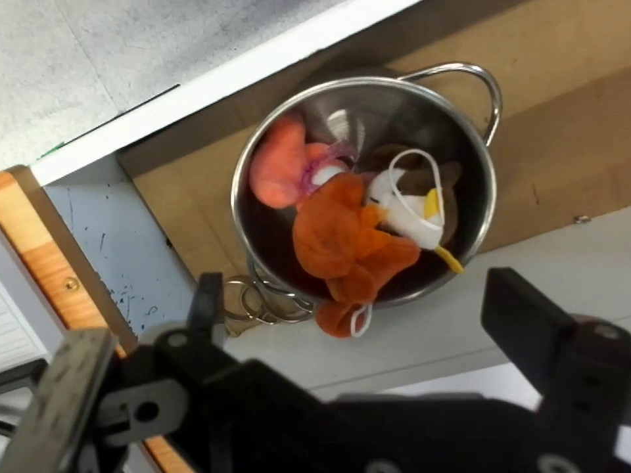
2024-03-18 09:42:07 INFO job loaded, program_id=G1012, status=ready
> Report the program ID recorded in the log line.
The program ID is G1012.
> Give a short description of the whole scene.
A shiny metal pot with two loop handles holds several soft plush toys, including an orange one hanging over the rim. It sits on a brown cardboard-like surface with white and grey surfaces around it. Black gripper parts reach in from the bottom of the view.
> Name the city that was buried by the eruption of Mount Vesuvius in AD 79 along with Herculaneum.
Pompeii was buried along with Herculaneum.
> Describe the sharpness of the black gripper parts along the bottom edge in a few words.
Somewhat blurry and dark
> Which is the more faraway one, the surface at (353, 280) or the surface at (193, 131)?
The surface at (193, 131).
> Which is nearer in depth, the surface at (461, 450) or the steel pot @ (381, 115)?
The surface at (461, 450).
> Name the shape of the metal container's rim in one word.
Round
